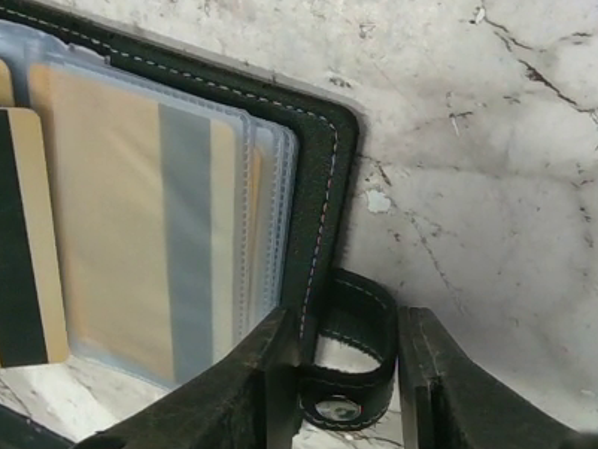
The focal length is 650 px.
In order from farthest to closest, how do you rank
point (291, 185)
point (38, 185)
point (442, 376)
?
point (38, 185) → point (291, 185) → point (442, 376)

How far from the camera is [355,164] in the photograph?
0.453 feet

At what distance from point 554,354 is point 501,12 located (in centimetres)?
7.7

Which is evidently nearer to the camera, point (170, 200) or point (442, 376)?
point (442, 376)

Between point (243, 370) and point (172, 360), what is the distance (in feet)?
0.281

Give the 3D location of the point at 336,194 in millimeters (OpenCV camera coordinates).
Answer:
(8, -6, 140)

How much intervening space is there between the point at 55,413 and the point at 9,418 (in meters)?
0.029

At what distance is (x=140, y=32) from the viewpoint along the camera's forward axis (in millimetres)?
148

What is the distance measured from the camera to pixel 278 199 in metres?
0.143

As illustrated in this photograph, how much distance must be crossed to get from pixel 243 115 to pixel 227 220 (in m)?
0.026

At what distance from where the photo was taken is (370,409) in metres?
0.149

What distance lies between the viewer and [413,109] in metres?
0.129

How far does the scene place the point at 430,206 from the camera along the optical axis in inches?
5.41

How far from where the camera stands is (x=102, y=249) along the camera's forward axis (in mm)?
173

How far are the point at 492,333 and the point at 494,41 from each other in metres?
0.067

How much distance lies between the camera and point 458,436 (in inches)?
2.91

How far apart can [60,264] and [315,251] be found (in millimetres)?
76

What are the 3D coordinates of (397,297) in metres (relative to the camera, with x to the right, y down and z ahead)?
(0.024, 0.017, 0.153)

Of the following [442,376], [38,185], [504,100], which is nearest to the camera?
[442,376]

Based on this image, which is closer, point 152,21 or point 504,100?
point 504,100

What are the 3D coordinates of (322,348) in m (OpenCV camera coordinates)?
(0.007, 0.032, 0.167)

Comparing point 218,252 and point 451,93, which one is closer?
point 451,93

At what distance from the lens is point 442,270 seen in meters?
0.144
